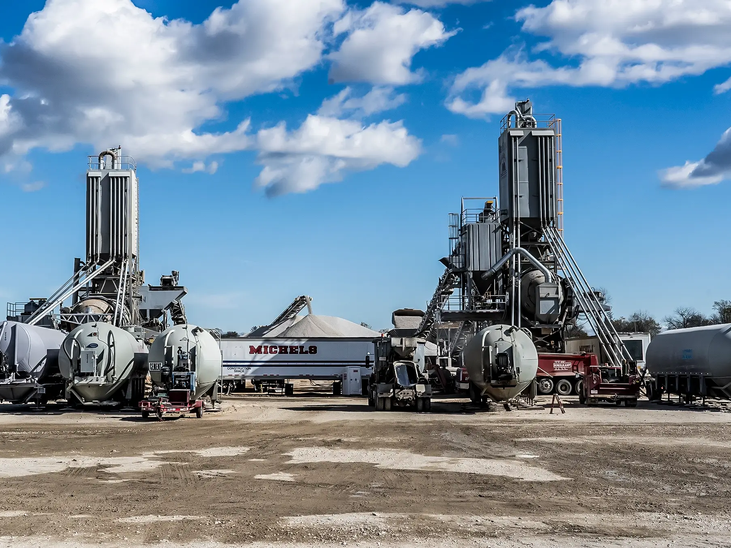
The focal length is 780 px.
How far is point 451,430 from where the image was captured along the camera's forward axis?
22.0 metres

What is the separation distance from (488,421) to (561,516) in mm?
14416

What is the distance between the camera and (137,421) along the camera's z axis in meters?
25.0

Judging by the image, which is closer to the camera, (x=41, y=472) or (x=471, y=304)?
(x=41, y=472)

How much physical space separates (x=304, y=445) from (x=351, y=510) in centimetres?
759

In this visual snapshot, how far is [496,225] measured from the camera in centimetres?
4372

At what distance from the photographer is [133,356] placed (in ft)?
94.7

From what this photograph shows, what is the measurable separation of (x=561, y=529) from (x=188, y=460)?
833cm

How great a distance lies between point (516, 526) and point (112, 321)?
36.7 meters

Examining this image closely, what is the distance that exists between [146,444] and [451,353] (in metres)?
24.2

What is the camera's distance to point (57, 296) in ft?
142

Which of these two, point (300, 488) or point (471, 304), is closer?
point (300, 488)

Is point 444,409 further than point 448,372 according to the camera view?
No

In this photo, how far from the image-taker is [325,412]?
93.0ft

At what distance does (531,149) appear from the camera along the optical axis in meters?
41.0

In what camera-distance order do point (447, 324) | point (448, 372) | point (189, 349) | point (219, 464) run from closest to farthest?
point (219, 464) < point (189, 349) < point (448, 372) < point (447, 324)

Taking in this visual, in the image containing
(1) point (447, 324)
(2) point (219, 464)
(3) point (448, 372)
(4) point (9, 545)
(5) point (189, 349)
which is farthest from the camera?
(1) point (447, 324)

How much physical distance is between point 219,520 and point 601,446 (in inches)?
425

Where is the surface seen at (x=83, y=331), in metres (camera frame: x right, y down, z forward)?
(-10.11, 2.05, 27.74)

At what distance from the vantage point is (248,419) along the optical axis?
25444 millimetres

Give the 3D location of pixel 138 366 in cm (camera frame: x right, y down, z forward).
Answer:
(-861, 350, 2932)

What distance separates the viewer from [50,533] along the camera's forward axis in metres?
9.36

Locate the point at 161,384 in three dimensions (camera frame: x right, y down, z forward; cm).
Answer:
(-715, 386, 2705)
